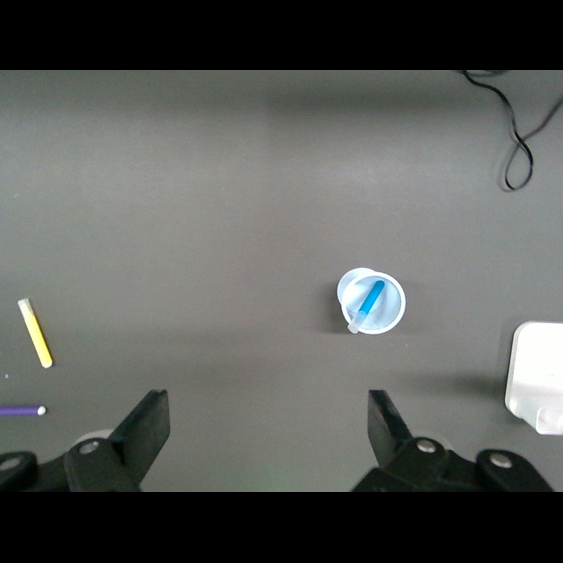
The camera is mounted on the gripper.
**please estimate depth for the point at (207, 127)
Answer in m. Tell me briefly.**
Around 0.555 m.

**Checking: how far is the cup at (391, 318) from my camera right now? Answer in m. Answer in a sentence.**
Its depth is about 0.500 m.

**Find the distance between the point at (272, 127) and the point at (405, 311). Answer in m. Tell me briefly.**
~0.379 m

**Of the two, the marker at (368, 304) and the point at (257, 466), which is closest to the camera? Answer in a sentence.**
It looks like the marker at (368, 304) is nearer.

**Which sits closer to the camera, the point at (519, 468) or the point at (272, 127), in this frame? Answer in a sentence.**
The point at (519, 468) is closer.

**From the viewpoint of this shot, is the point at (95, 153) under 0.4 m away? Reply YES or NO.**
NO

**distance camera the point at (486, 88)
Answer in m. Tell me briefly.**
0.520 m.

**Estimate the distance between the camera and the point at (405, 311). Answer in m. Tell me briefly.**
Maybe 0.583 m.

